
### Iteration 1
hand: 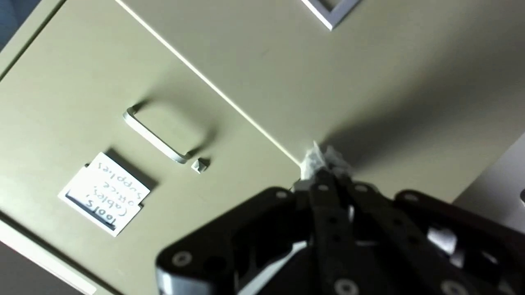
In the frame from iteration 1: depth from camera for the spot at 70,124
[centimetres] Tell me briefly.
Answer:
37.9cm.
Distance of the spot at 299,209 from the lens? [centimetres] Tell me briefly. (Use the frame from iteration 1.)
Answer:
Close to 12.2cm.

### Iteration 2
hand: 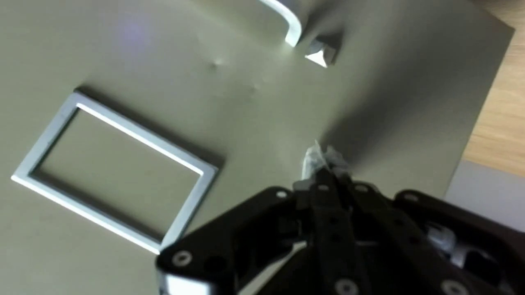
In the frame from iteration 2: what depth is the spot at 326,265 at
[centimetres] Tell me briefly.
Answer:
I'd say 7.4cm.
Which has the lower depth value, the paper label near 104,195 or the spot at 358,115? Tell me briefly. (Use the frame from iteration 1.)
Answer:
The spot at 358,115 is nearer the lens.
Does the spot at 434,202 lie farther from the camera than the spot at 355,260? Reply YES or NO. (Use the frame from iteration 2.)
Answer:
YES.
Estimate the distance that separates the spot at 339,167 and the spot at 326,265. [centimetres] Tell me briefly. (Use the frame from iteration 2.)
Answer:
Close to 8.5cm.
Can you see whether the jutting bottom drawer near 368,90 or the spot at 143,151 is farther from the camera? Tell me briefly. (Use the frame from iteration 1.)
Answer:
It would be the spot at 143,151.
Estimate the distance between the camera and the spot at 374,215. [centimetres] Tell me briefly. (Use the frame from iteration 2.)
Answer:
The camera is 10.3cm from the spot at 374,215.
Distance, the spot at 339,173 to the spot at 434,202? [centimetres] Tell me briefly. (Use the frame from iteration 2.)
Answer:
Looks like 4.2cm.
